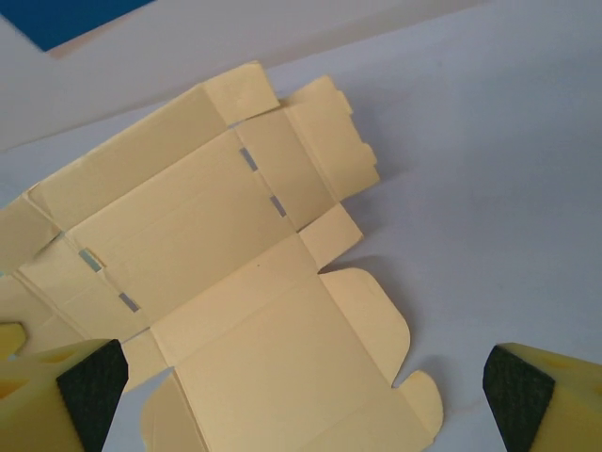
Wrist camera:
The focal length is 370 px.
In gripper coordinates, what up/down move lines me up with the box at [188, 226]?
Down 2.2 in.

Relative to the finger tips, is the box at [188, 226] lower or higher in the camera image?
Higher.

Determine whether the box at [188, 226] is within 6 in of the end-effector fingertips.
No.

